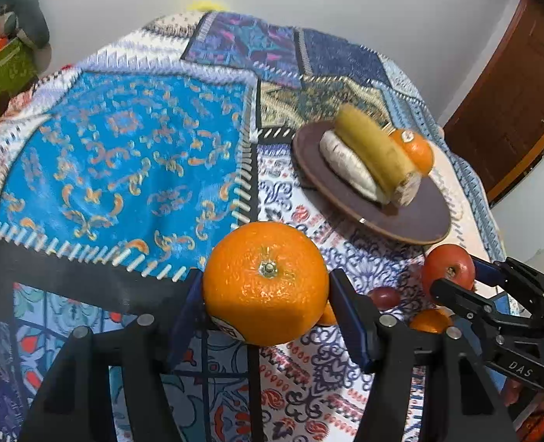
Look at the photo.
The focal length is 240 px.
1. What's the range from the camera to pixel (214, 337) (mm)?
Maybe 133 mm.
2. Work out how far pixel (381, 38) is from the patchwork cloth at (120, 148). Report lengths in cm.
Somewhere around 154.9 cm.
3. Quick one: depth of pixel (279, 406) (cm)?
The depth is 11.6 cm.
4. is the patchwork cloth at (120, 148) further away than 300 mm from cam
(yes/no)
no
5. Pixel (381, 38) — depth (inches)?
Maybe 39.7 in.
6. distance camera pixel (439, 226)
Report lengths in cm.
Estimated at 20.0 cm.
